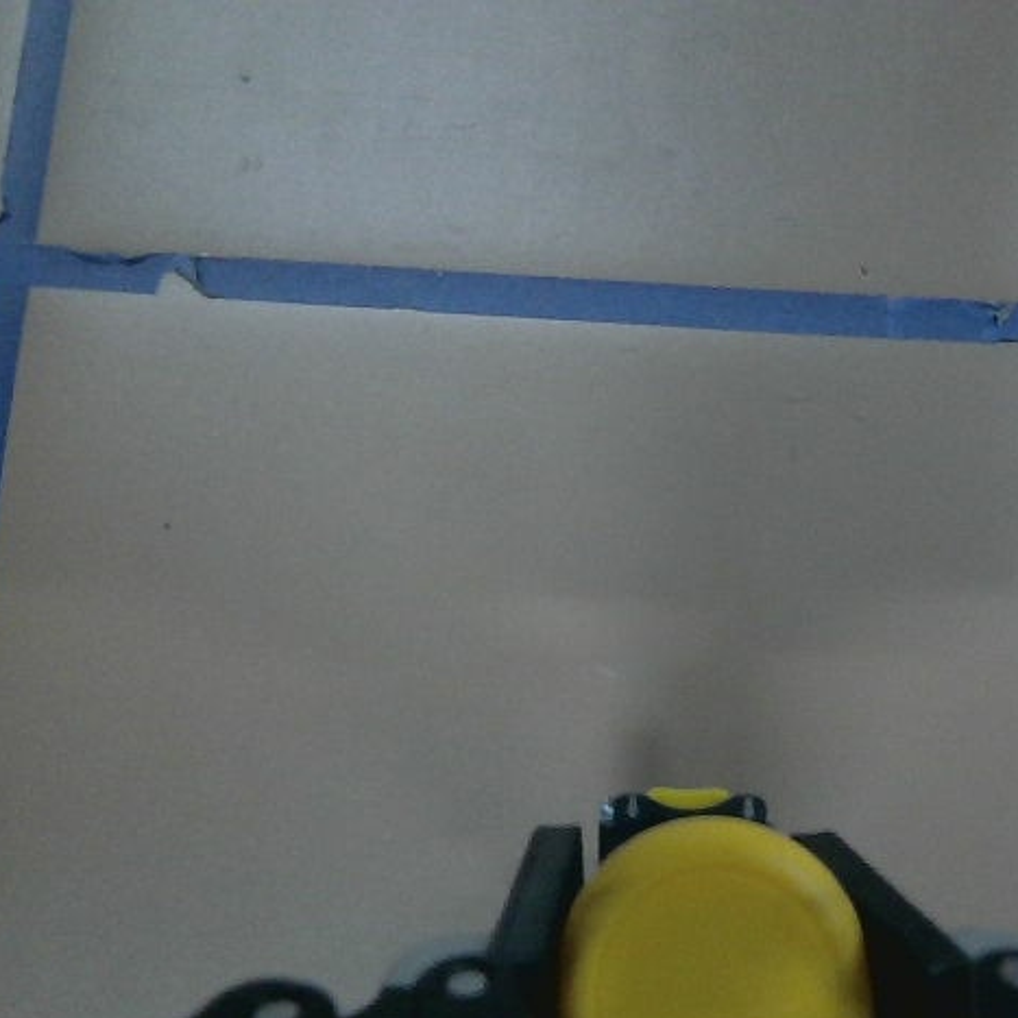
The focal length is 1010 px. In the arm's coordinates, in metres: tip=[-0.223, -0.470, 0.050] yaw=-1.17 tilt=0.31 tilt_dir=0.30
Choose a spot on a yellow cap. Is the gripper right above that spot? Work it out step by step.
Yellow cap: at (711, 938)
Spot straight below the gripper: (687, 888)
Offset right in the image ≈ 0.001 m
Offset up in the image ≈ -0.003 m
Image right, in the arm's axes = (cos(yaw), sin(yaw)) = (cos(-1.17), sin(-1.17)) = (0.390, -0.921)
Image up, in the arm's axes = (-sin(yaw), cos(yaw)) = (0.921, 0.390)
Move = offset right · image right + offset up · image up = 0.001 · (0.390, -0.921) + (-0.003) · (0.921, 0.390) = (-0.002, -0.002) m
New position = tip + move = (-0.223, -0.470) + (-0.002, -0.002) = (-0.225, -0.472) m
Length of the move = √((-0.002)² + (-0.002)²) = 0.003 m
Lined up (within 0.02 m)? 0.003 < 0.02, so yes
